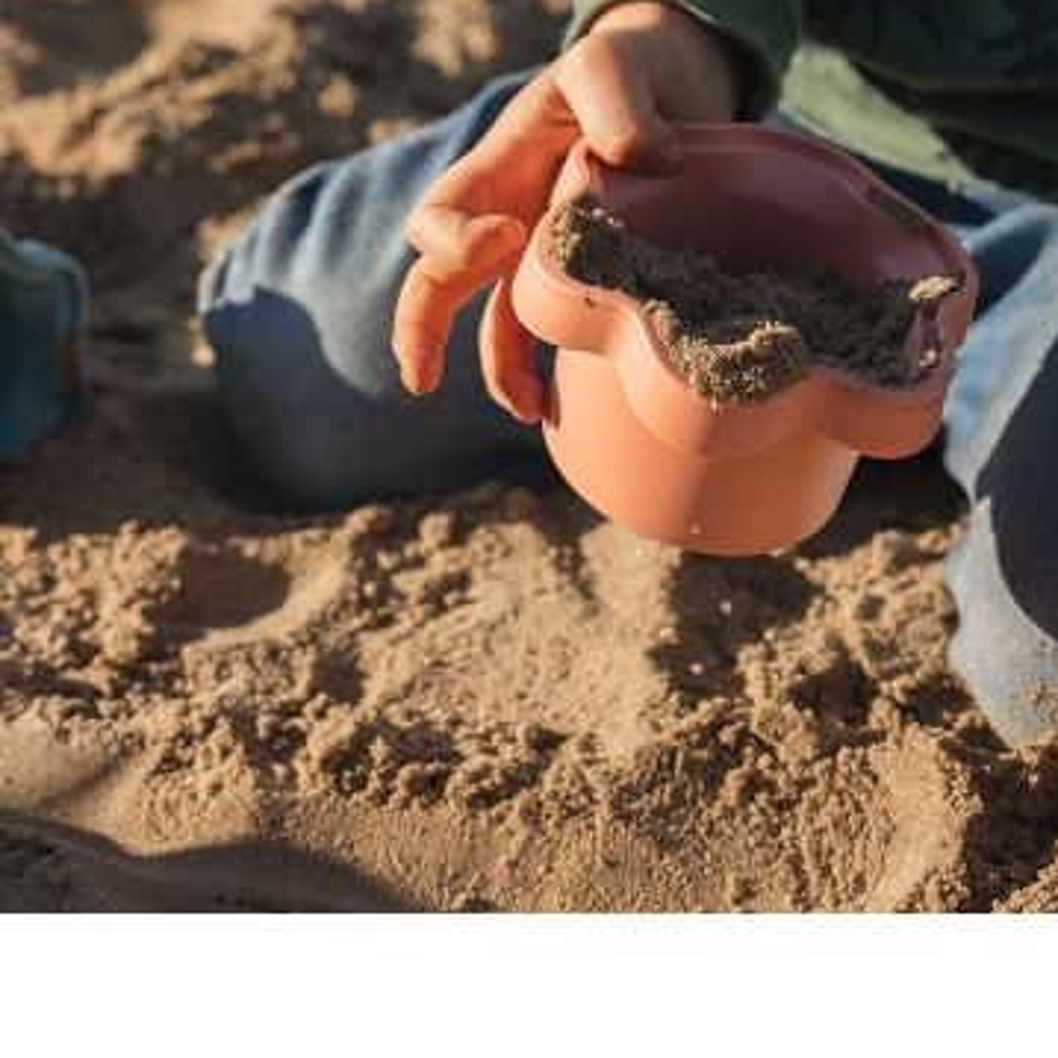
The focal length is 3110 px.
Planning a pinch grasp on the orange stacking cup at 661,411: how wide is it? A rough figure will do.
Maybe 0.08 m.
